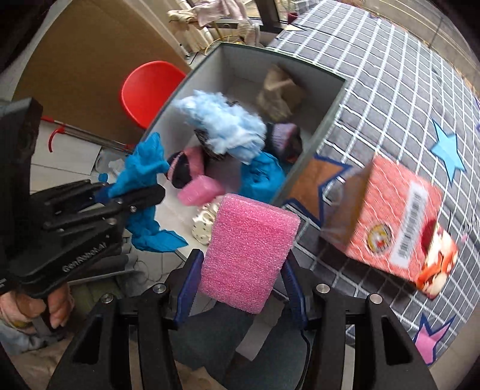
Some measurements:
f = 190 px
Straight-line distance, the pink foam sponge at x=252, y=233 to the blue cloth at x=152, y=241: 11 centimetres.
The pink foam sponge at x=252, y=233 measures 4 centimetres across.
In the comparison between the blue cloth at x=152, y=241 and the pink foam sponge at x=252, y=233, the closer to the camera is the pink foam sponge.
